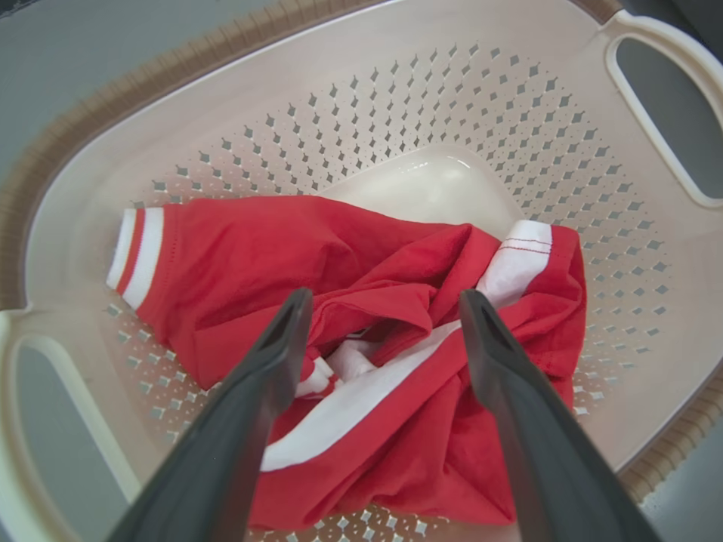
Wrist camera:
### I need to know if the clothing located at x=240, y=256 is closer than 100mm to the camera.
No

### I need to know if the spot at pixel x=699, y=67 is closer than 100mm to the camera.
No

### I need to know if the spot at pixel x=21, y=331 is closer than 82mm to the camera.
No

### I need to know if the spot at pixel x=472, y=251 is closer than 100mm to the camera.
No

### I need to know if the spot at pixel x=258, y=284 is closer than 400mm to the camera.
Yes

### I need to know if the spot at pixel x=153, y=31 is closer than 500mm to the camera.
Yes

